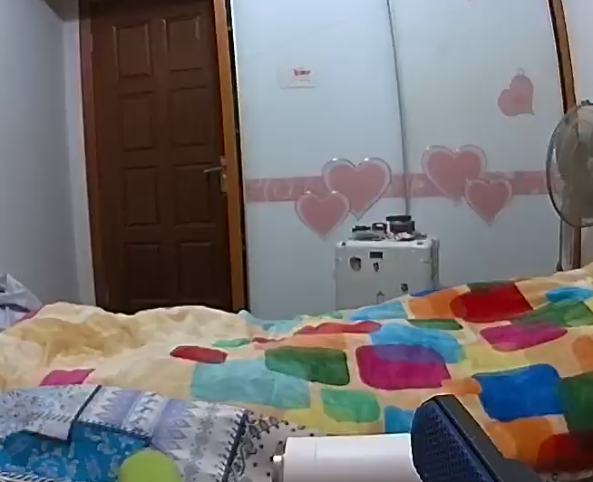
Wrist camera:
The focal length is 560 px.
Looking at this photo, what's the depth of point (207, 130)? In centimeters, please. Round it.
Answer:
294 centimeters
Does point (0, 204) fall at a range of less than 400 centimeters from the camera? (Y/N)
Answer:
Y
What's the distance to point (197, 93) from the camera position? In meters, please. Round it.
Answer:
2.92 meters
